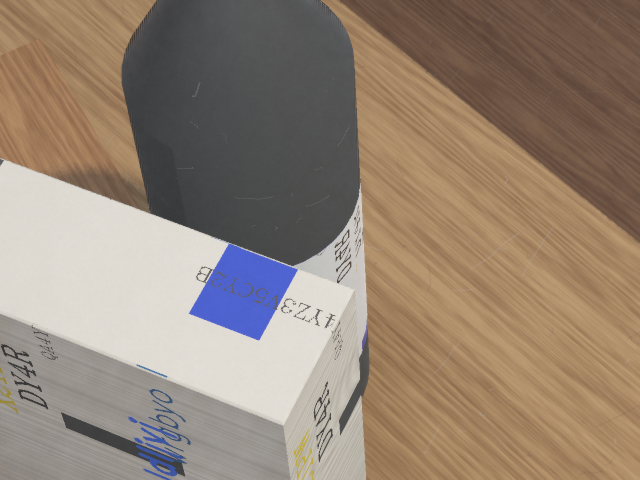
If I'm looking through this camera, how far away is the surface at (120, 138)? 98.0 centimeters
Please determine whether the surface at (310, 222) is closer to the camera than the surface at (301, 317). no
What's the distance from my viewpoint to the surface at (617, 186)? 174.6 centimeters
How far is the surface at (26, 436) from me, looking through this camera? 66.5 centimeters
